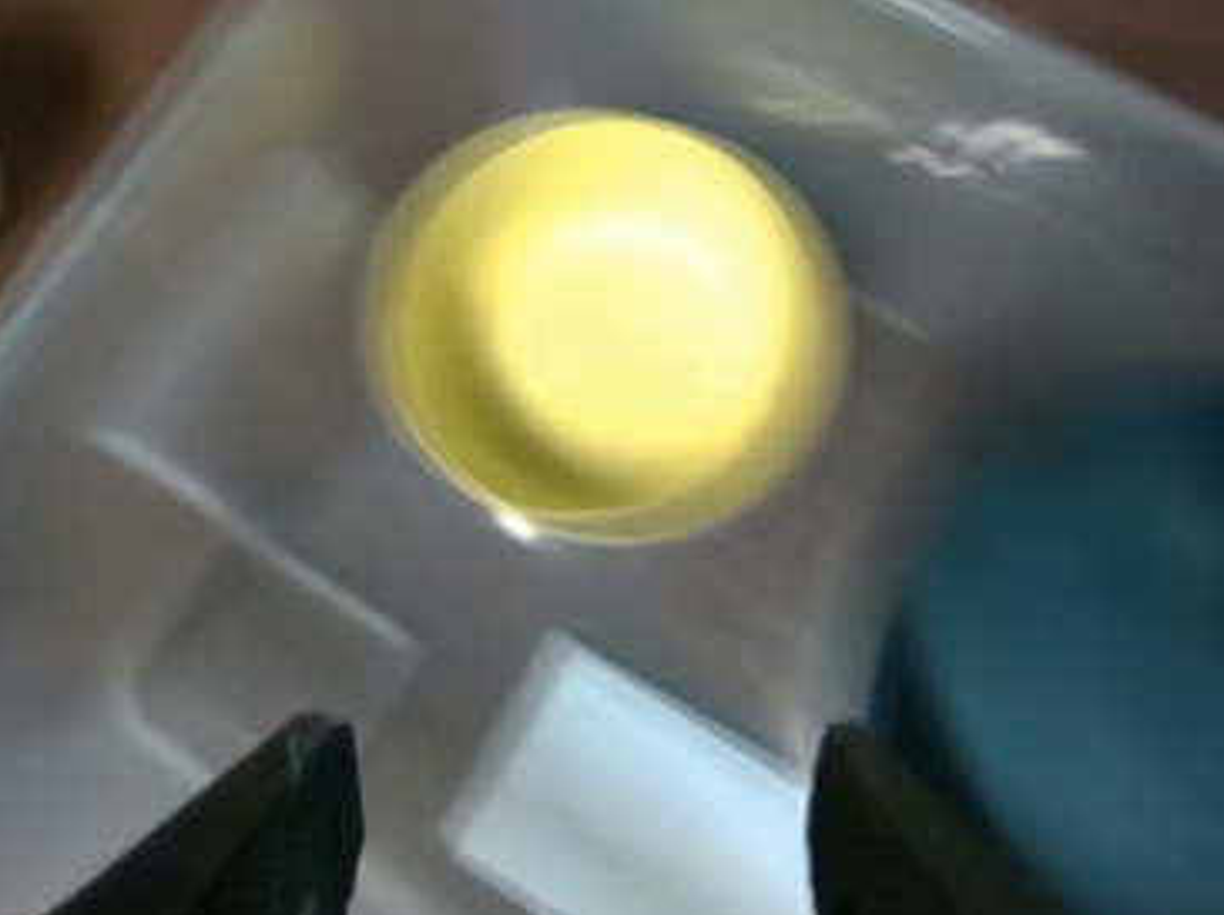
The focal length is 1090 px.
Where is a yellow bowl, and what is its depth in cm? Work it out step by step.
Location: (605, 310)
Edge pixels: (576, 538), (636, 120)
Span in the image = √((636 − 576)² + (538 − 120)²) = 422 px
Physical span ≈ 12.2 cm
Depth = focal length × physical span ÷ span in the image = 1090 × 12.2 ÷ 422 = 31.5 cm
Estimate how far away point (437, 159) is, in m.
0.33
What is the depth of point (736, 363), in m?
0.31
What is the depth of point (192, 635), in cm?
35.8
